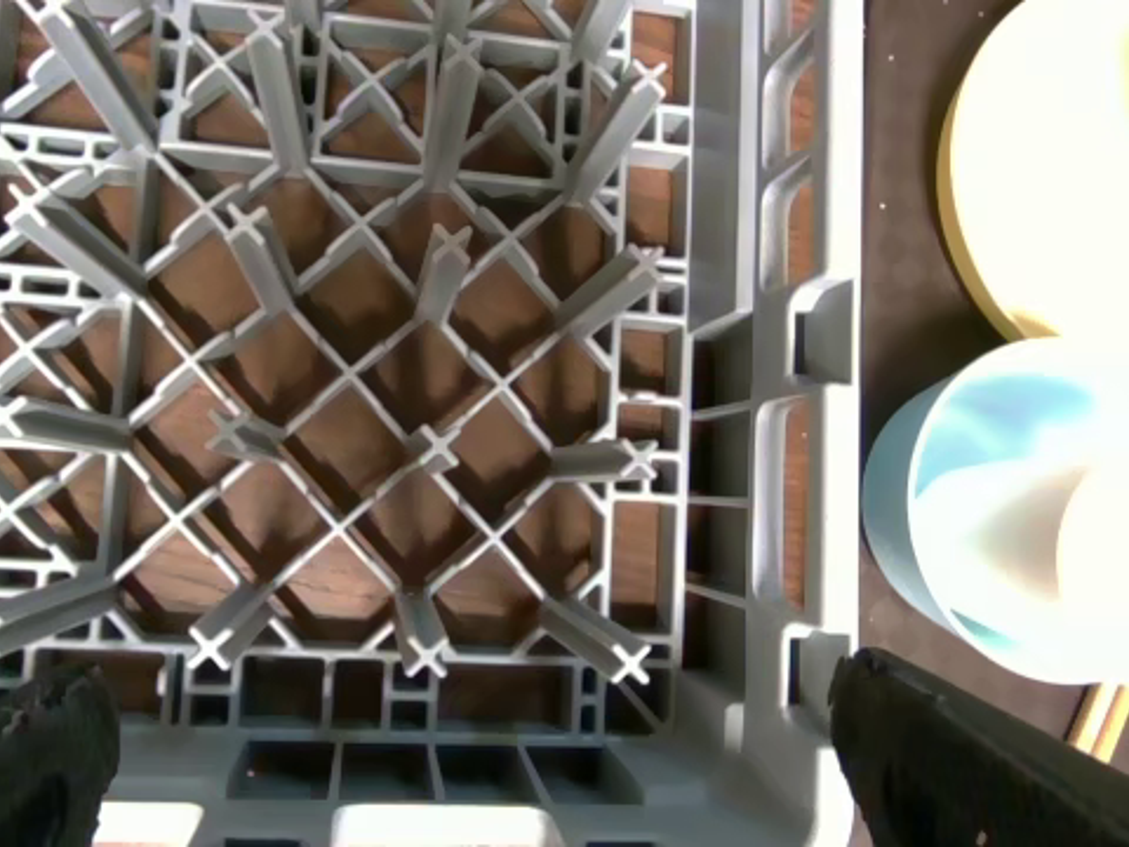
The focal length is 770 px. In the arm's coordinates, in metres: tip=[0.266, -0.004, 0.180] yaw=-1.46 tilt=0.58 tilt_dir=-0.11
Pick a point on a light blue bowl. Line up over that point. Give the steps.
Light blue bowl: at (1043, 403)
Spot straight below the gripper: (392, 573)
Error right in the picture: about 0.247 m
Error up in the picture: about 0.065 m
Picture right, in the arm's axes = (cos(yaw), sin(yaw)) = (cos(-1.46), sin(-1.46)) = (0.111, -0.994)
Picture up, in the arm's axes = (-sin(yaw), cos(yaw)) = (0.994, 0.111)
Move = error right * picture right + error up * picture up = 0.247 * (0.111, -0.994) + 0.065 * (0.994, 0.111) = (0.092, -0.238) m
Target = tip + move = (0.266, -0.004) + (0.092, -0.238) = (0.358, -0.242) m
Distance to move = sqrt(0.092^2 + (-0.238)^2) = 0.255 m
Lined up before the move (within 0.02 m)? 0.255 >= 0.02, so no
